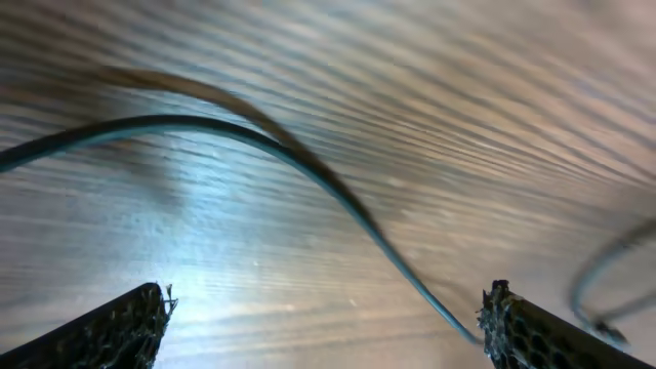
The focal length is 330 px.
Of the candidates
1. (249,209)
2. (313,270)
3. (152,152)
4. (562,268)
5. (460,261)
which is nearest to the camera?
(152,152)

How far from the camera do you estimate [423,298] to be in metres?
0.192

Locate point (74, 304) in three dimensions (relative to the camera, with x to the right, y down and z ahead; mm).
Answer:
(-99, 47, 128)

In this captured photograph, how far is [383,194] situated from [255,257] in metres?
0.057

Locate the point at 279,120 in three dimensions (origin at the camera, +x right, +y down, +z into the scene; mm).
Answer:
(-15, -19, 97)

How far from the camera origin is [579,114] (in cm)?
12.3

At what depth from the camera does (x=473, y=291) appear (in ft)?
0.658

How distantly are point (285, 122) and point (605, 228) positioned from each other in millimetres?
195

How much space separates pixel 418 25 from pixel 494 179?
0.253ft

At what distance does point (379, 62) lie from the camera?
92 mm

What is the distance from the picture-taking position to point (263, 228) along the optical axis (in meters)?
0.124

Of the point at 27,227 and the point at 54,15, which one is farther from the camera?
the point at 27,227

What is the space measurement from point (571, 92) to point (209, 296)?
0.529ft

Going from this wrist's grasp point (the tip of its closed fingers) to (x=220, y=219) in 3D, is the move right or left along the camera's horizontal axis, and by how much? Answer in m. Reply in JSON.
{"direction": "left", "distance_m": 0.037}

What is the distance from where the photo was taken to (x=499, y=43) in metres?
0.096

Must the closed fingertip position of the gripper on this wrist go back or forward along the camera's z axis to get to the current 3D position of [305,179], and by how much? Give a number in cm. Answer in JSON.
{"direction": "forward", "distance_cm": 1.8}

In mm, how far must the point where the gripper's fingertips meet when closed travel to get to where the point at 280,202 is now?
39

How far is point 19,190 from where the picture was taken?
92mm

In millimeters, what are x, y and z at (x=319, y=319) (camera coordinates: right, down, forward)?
(-6, 72, 179)

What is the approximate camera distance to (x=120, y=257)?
0.117 metres

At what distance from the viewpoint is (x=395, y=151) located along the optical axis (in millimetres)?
114

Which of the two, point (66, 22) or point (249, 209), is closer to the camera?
point (66, 22)

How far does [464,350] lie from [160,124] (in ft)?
0.908

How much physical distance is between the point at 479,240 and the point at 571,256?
0.276 ft

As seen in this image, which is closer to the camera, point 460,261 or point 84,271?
point 84,271

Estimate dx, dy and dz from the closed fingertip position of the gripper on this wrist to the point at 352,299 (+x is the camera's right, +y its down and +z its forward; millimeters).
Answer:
(13, 26, 78)

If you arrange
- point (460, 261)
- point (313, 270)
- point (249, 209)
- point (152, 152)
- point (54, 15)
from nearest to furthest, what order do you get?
1. point (54, 15)
2. point (152, 152)
3. point (249, 209)
4. point (313, 270)
5. point (460, 261)
